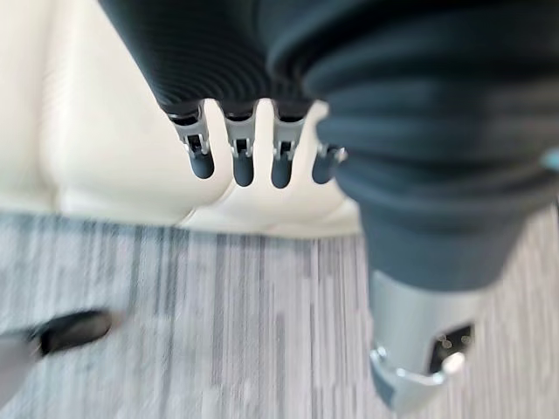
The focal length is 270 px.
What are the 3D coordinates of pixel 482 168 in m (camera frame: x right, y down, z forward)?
(0.036, -0.011, 0.051)

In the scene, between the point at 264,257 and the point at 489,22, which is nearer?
the point at 489,22

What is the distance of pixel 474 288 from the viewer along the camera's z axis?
0.193ft

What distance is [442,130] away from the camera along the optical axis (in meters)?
0.049

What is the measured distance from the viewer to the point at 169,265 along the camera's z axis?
652 mm

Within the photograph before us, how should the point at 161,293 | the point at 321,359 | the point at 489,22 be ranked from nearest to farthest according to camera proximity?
the point at 489,22
the point at 161,293
the point at 321,359

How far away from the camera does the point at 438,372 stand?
6.6 centimetres

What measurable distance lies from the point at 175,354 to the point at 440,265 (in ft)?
2.320

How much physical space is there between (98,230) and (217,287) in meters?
0.294

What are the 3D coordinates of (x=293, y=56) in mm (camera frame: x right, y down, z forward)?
(2, -37, 60)

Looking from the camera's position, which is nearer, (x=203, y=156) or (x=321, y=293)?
(x=203, y=156)

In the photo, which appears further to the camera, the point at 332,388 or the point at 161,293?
the point at 332,388

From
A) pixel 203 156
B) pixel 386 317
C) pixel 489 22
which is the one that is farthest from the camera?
pixel 203 156

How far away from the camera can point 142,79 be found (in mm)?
217

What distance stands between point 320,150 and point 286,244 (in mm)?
654

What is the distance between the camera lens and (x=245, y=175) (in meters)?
0.223

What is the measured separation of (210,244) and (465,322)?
0.684 metres

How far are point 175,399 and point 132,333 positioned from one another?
7.28 inches

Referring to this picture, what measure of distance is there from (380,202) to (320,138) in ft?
0.076

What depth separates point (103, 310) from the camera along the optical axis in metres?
0.578

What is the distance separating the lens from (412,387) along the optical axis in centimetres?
6.9

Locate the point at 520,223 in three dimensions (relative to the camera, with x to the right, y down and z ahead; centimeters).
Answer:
(4.7, -0.1, 5.6)

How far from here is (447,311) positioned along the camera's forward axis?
6.2cm
